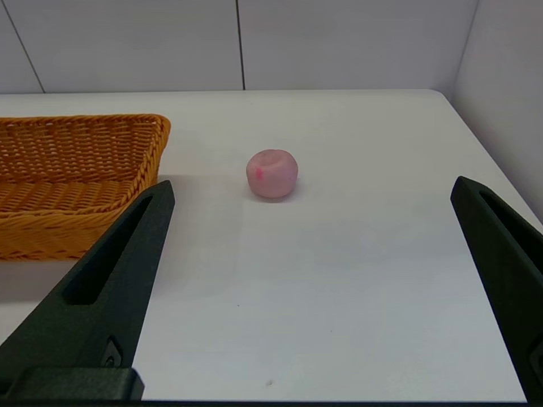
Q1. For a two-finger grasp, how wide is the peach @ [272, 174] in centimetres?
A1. 5.8 cm

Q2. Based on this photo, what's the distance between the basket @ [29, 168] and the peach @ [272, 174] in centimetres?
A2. 30.9 cm

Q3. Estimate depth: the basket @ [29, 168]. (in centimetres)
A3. 45.4 cm

